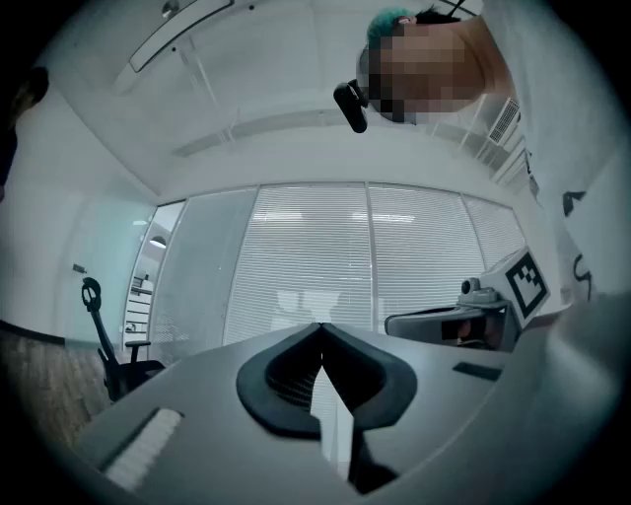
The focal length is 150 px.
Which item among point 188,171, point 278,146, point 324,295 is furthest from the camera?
point 188,171

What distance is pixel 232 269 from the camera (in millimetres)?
1146

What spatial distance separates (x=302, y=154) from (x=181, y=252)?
67.17 inches

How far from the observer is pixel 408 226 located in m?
1.11

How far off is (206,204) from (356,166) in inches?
67.71

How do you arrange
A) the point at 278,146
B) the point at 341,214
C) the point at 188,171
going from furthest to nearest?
the point at 188,171, the point at 278,146, the point at 341,214

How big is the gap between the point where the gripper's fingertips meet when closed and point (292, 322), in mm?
967

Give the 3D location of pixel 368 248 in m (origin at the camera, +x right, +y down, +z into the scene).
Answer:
(0.391, -0.030, 1.089)

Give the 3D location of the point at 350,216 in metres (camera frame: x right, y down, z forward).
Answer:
(0.283, -0.297, 1.201)

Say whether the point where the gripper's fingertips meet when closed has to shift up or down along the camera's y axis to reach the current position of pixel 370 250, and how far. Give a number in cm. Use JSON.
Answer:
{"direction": "up", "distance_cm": 6.9}

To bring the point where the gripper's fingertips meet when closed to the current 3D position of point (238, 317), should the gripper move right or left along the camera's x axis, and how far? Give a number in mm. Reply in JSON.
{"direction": "left", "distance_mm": 607}

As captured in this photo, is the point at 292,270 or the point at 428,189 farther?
the point at 428,189

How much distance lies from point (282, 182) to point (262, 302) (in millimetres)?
1121

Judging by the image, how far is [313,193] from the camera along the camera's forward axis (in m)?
1.33

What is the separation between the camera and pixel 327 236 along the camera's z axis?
1.16 meters

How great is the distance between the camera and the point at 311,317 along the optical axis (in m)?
0.96

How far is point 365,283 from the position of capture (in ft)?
3.28

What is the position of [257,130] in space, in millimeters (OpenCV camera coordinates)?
(-851, -1765, 1722)

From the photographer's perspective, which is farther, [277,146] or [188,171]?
[188,171]

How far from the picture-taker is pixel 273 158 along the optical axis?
153.6 cm

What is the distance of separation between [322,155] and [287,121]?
0.84 metres

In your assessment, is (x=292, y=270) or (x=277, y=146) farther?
(x=277, y=146)

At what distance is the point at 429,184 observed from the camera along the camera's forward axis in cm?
120.0

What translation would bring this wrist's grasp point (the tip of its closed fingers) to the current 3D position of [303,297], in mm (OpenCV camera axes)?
(-102, 265, 904)

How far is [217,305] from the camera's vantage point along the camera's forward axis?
3.438 ft

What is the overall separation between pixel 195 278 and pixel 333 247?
1.29m

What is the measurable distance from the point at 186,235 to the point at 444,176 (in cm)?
290.3
